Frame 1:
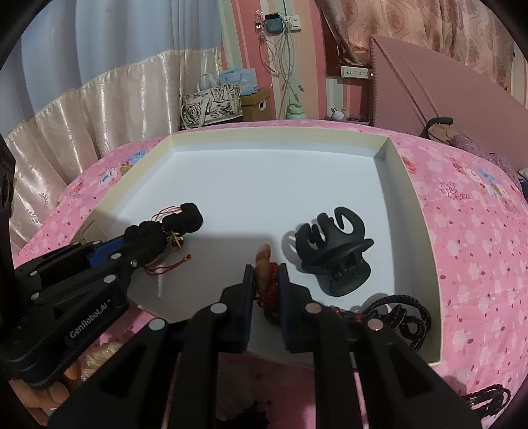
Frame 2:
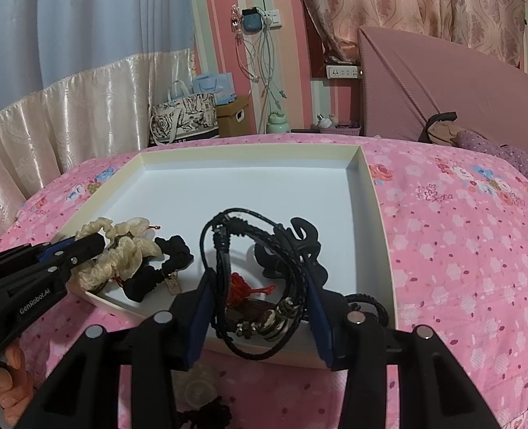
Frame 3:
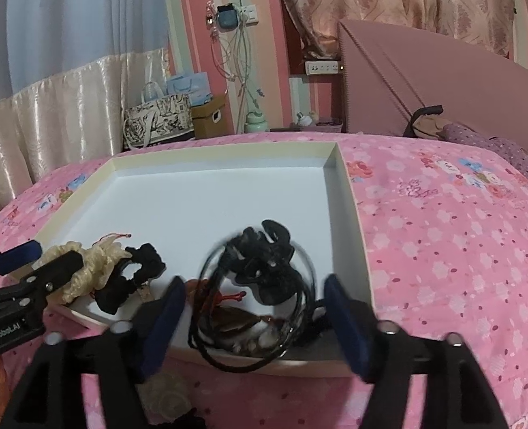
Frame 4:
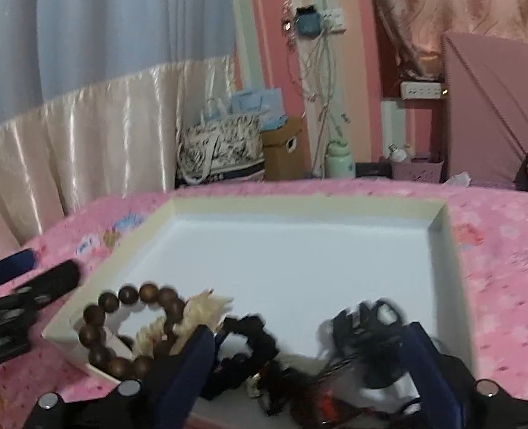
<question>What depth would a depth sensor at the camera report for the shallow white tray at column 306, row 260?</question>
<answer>about 10.8 inches</answer>
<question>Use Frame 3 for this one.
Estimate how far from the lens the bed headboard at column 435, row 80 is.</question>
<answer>about 30.7 inches</answer>
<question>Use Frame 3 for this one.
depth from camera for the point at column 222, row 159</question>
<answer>about 11.8 inches</answer>
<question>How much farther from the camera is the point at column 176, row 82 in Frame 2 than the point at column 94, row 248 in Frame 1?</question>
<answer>29.0 inches</answer>
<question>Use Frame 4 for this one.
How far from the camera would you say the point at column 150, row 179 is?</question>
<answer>about 28.3 inches</answer>
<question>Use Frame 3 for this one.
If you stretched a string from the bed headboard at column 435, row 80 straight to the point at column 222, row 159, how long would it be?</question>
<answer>about 42.2 inches</answer>
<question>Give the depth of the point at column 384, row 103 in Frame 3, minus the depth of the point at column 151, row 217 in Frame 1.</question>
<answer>26.4 inches</answer>
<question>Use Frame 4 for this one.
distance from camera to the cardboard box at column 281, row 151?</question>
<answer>about 38.5 inches</answer>
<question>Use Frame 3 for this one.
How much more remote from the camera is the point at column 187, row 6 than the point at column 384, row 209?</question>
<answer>about 22.1 inches</answer>
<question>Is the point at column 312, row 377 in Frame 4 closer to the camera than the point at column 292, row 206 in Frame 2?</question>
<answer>yes</answer>
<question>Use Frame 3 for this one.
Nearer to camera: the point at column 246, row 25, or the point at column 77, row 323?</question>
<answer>the point at column 77, row 323</answer>
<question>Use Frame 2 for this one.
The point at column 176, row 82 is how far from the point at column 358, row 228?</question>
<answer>about 37.7 inches</answer>
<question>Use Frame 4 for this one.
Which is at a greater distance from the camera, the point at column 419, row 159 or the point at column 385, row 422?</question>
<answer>the point at column 419, row 159</answer>
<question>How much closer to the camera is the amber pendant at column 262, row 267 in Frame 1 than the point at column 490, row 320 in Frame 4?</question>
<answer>2.1 inches</answer>
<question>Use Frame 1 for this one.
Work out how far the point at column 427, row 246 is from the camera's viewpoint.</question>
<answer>about 3.9 inches</answer>
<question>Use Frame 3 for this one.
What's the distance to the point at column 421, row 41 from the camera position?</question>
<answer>about 28.3 inches</answer>
